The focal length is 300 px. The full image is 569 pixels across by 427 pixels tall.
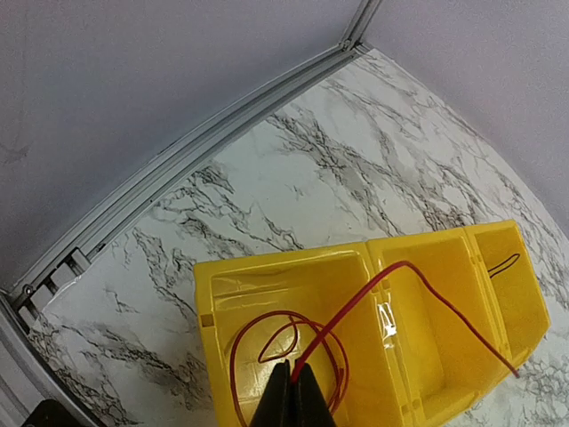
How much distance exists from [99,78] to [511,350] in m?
0.508

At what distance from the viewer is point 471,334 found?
0.771 ft

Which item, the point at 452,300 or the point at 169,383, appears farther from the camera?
the point at 452,300

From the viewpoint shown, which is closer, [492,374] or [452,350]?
[492,374]

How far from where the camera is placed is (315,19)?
40.4cm

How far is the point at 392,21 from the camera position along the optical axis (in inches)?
19.65

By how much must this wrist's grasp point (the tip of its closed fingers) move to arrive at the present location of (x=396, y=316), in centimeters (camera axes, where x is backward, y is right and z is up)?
(-10.0, 7.3, -1.4)

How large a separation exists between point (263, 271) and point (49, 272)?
0.698 feet

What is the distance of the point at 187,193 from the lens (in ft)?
0.896

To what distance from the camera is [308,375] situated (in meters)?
0.080

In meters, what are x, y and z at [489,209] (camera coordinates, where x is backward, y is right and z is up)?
(-0.417, 0.326, 0.017)

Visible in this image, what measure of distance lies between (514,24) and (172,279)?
656 millimetres

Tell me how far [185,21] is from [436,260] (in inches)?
12.80

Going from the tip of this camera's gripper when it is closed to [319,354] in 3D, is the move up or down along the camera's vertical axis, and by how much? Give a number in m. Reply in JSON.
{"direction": "down", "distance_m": 0.062}

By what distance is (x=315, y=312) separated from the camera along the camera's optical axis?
253 millimetres

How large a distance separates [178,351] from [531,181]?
28.84 inches

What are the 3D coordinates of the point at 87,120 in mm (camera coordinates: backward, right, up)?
(-203, -170, 83)

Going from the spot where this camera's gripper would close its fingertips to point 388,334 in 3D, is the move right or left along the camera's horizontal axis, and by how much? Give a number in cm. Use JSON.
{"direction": "right", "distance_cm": 6.5}

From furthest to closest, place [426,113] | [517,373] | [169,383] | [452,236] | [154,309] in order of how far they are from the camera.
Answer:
[426,113]
[517,373]
[452,236]
[154,309]
[169,383]

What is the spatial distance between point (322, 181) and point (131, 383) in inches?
10.65

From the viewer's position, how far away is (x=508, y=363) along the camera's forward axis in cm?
20.3

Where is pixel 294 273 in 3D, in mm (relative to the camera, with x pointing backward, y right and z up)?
(-209, 3, -38)

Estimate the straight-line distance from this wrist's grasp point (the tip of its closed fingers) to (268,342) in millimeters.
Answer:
146

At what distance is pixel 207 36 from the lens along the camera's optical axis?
0.837ft

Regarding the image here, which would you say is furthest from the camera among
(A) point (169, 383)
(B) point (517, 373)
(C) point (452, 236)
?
(B) point (517, 373)

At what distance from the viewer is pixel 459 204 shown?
1.286ft

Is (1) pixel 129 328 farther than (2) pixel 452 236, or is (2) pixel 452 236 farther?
(2) pixel 452 236
